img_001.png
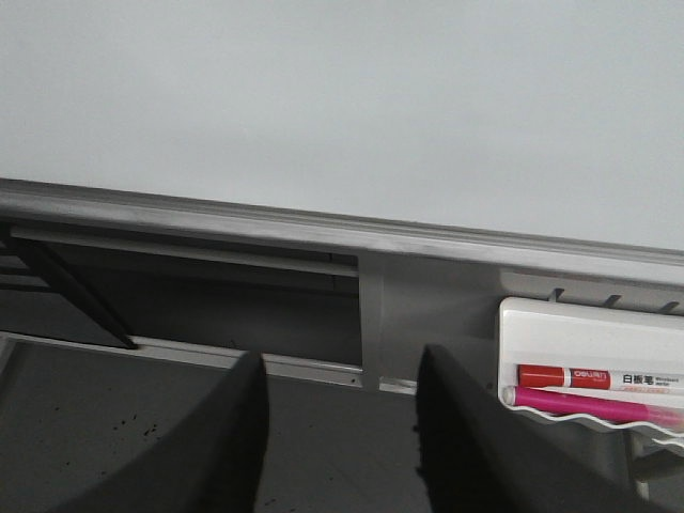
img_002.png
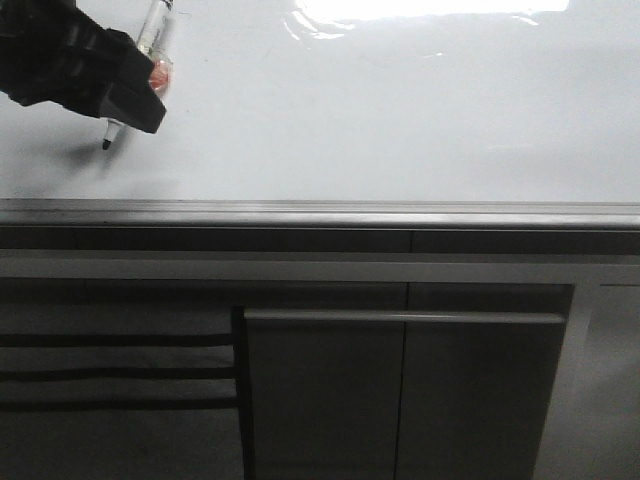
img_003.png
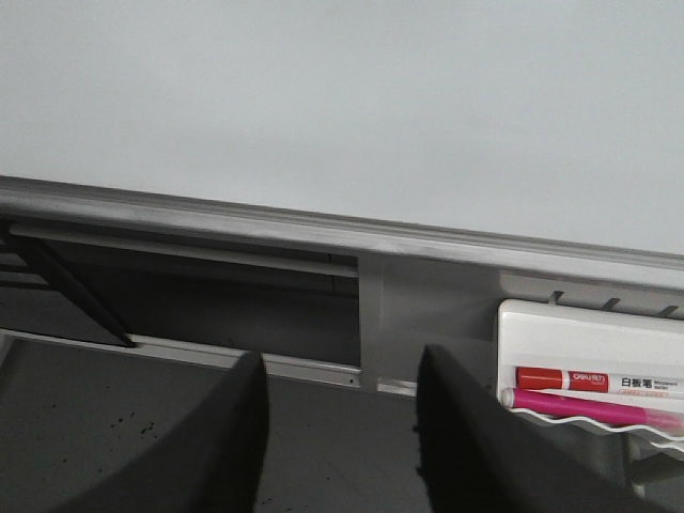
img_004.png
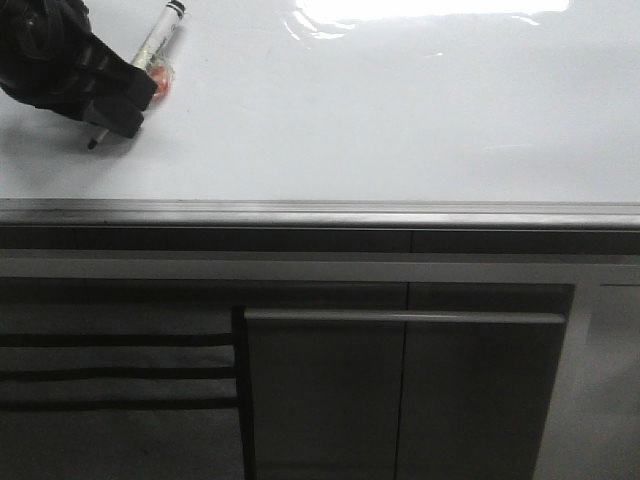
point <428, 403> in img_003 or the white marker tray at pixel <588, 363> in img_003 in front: point <428, 403> in img_003
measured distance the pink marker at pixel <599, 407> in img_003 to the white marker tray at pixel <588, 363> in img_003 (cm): 3.3
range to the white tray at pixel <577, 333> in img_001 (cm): 40.5
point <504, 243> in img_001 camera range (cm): 28.0
